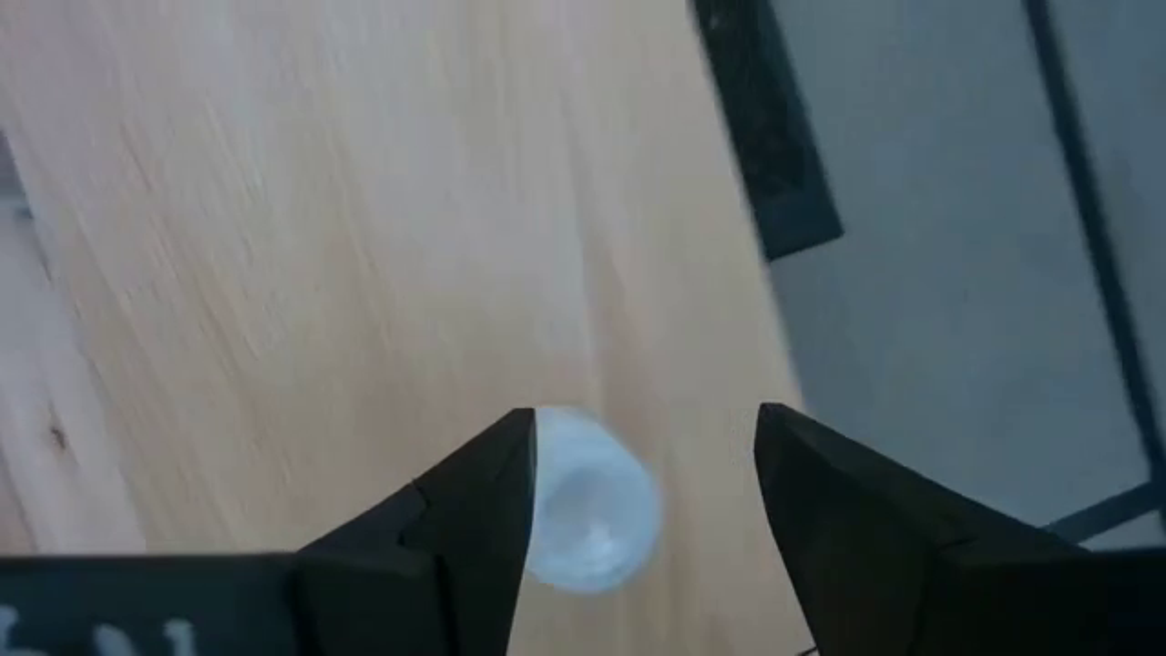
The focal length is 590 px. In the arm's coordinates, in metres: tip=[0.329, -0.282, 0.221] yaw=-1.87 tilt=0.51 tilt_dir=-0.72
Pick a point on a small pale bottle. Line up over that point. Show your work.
Small pale bottle: at (587, 500)
Where the gripper would land: (571, 417)
Offset right in the image ≈ 0.005 m
Offset up in the image ≈ -0.025 m
Image right, in the arm's axes = (cos(yaw), sin(yaw)) = (cos(-1.87), sin(-1.87)) = (-0.295, -0.956)
Image up, in the arm's axes = (-sin(yaw), cos(yaw)) = (0.956, -0.295)
Move = offset right × image right + offset up × image up = 0.005 × (-0.295, -0.956) + (-0.025) × (0.956, -0.295) = (-0.025, 0.003) m
New position = tip + move = (0.329, -0.282) + (-0.025, 0.003) = (0.304, -0.279) m
Distance to move = √((-0.025)² + 0.003²) = 0.025 m
Lined up already (within 0.02 m)? 0.025 ≥ 0.02, so no
